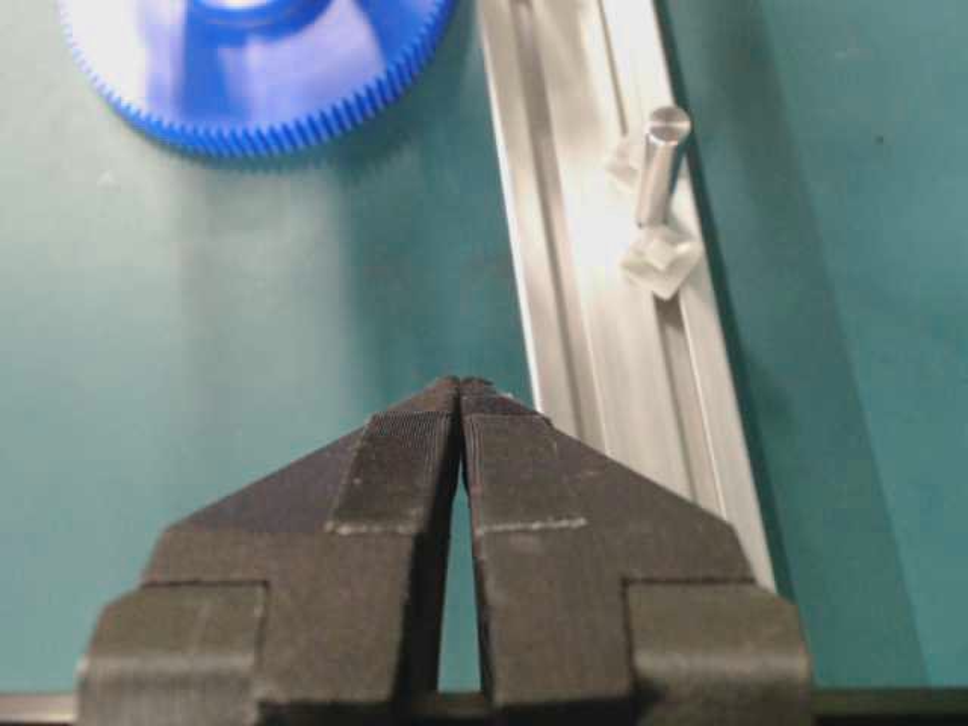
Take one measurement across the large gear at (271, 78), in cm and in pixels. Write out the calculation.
Physical size ≈ 12.1 cm
Edge pixels: (93, 78), (413, 78)
Size in pixels = 413 - 93 = 320 px
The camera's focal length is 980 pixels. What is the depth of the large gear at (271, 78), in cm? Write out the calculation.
Depth = focal length × physical size / size in pixels = 980 × 12.1 / 320 = 37.1 cm
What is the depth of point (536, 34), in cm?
34.8
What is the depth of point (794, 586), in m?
0.30
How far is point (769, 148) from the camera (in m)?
0.34
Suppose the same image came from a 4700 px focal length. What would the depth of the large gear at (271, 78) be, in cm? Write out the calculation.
Depth = focal length × physical size / size in pixels = 4700 × 12.1 / 320 = 177.7 cm
